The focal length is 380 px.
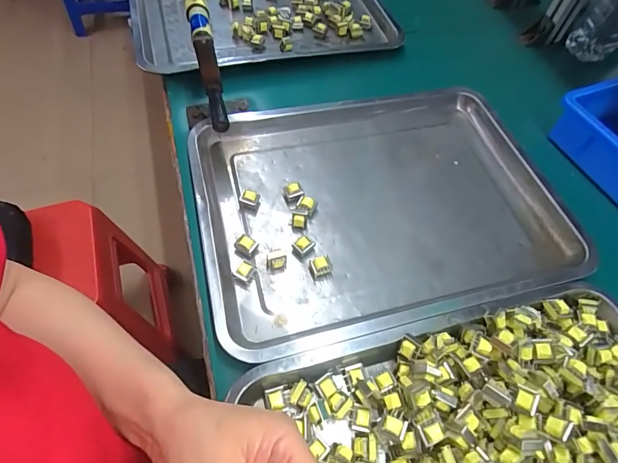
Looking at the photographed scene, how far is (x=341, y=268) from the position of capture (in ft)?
1.28

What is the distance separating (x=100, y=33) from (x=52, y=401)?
6.098 ft

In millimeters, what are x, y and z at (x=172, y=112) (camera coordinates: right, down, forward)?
(-176, -155, 486)

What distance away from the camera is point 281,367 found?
1.040 feet

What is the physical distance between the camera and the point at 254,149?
458mm

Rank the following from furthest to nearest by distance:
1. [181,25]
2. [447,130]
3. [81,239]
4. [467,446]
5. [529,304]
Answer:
[81,239], [181,25], [447,130], [529,304], [467,446]

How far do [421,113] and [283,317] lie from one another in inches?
12.96

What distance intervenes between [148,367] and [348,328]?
0.542ft

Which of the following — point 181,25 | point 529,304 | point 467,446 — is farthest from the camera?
point 181,25

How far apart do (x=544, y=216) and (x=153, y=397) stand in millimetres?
432

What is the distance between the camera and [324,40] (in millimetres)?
581

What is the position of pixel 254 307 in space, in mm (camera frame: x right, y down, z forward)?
(-53, 74, 363)

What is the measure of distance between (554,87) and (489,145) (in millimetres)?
233

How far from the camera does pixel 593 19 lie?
0.56 m

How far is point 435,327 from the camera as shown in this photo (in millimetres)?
341

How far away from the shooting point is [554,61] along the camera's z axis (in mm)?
607

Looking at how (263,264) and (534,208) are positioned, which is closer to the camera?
(263,264)

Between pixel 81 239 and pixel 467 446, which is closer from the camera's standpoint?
pixel 467 446

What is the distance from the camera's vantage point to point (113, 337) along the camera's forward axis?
29.3cm

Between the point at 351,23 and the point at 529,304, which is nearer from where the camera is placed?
the point at 529,304

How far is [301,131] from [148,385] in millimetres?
337

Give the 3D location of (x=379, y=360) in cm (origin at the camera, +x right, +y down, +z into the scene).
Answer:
(6.3, 11.5, 33.7)

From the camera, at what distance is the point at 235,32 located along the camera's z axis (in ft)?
1.84
